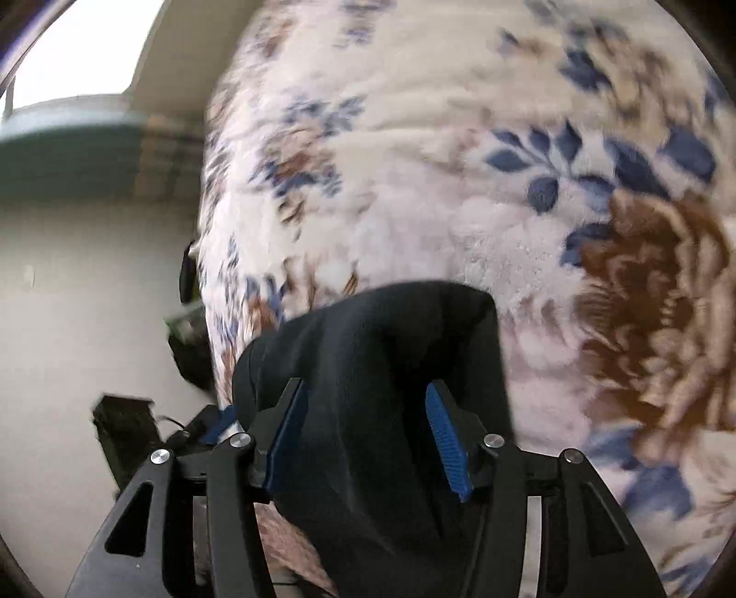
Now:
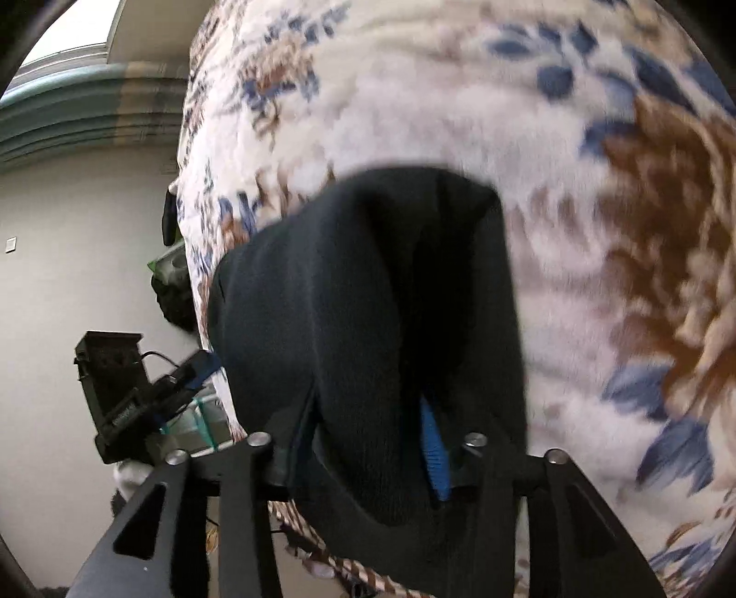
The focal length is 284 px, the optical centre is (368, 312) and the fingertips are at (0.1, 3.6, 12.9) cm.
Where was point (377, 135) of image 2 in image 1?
[393, 242]
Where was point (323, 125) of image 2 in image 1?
[345, 225]
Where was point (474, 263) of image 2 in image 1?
[472, 360]
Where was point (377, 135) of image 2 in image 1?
[393, 241]
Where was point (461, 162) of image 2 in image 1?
[463, 271]
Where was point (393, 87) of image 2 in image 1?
[406, 197]
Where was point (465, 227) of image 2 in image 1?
[465, 330]
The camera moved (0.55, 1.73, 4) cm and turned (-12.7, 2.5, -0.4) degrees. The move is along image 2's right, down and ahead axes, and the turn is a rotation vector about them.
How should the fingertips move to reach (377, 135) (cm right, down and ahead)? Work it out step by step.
Same point in image 1: (393, 242)
Lens distortion: too large to triangulate
Depth ≈ 16.9 cm
Right of the camera ≈ 0.6 cm
Down from the camera ≈ -12.2 cm
From the fingertips = (right, down, depth) − fingertips = (0.6, -12.2, 16.9) − (0.1, 3.6, 12.9) = (0.5, -15.8, 4.0) cm
Between the fingers? no
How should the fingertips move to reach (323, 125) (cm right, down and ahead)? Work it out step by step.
Same point in image 1: (345, 225)
Lens distortion: too large to triangulate
Depth ≈ 20.1 cm
Right of the camera ≈ -3.9 cm
Down from the camera ≈ -15.9 cm
From the fingertips = (right, down, depth) − fingertips = (-3.9, -15.9, 20.1) − (0.1, 3.6, 12.9) = (-4.0, -19.5, 7.2) cm
Between the fingers? no
